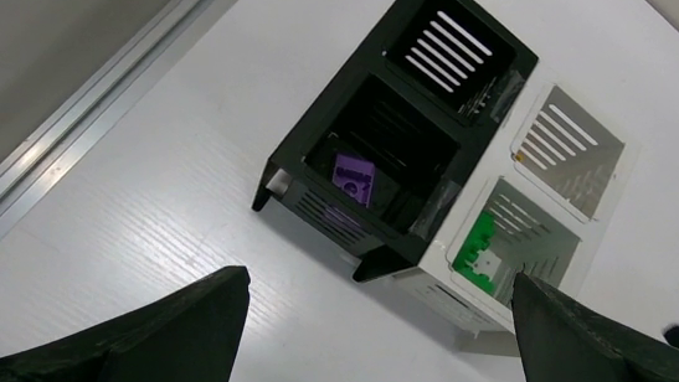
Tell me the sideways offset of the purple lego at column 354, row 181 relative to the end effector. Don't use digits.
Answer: Left by three centimetres
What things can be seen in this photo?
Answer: Slotted bins, small plastic pieces, gripper fingers, metal strip
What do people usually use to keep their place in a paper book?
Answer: A bookmark
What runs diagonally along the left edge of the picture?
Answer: A metal rail
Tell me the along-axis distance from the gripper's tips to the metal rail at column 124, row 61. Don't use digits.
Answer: Twenty-seven centimetres
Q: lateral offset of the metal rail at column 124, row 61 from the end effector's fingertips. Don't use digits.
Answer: Left by twenty-two centimetres
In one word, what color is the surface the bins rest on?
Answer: White
